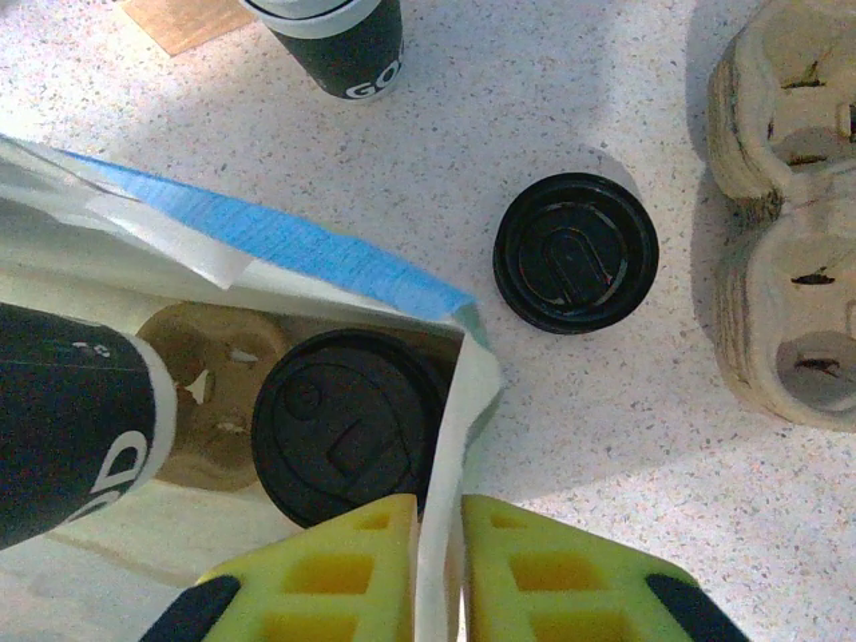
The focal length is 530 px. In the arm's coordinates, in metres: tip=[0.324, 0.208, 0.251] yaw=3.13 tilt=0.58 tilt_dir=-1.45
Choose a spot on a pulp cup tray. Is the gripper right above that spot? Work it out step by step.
Pulp cup tray: at (789, 226)
Where the gripper would land: (469, 423)
Offset right in the picture ≈ 0.154 m
Offset up in the picture ≈ 0.096 m
Picture right, in the arm's axes = (cos(yaw), sin(yaw)) = (cos(3.13), sin(3.13)) = (-1.000, 0.012)
Picture up, in the arm's axes = (-sin(yaw), cos(yaw)) = (-0.012, -1.000)
Move = offset right × picture right + offset up × picture up = 0.154 × (-1.000, 0.012) + 0.096 × (-0.012, -1.000) = (-0.155, -0.094) m
Goal = tip + move = (0.324, 0.208) + (-0.155, -0.094) = (0.169, 0.114) m
Distance to move = √((-0.155)² + (-0.094)²) = 0.181 m
Lined up (within 0.02 m)? 0.181 ≥ 0.02, so no
